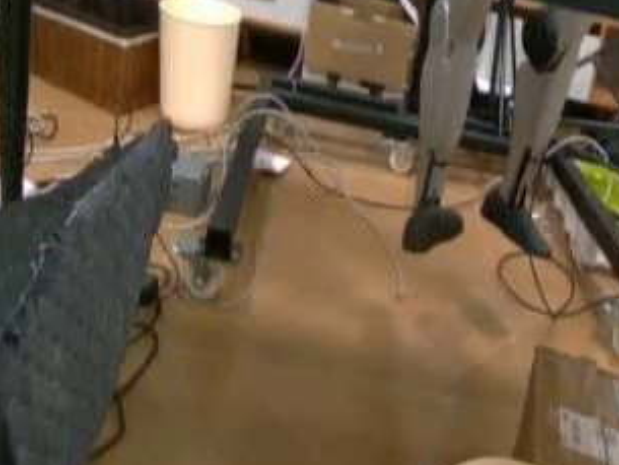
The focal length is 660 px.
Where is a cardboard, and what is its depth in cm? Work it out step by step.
Pixel: (360, 35)
Opposite edges: (308, 28), (410, 49)
Apparent span = √((410 − 308)² + (49 − 28)²) = 104 px
Actual span ≈ 33.8 cm
Distance = focal length × actual span ÷ apparent span = 660 × 33.8 ÷ 104 = 214.5 cm
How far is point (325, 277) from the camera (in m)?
1.54
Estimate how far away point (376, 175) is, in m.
2.02
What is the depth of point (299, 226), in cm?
168.9
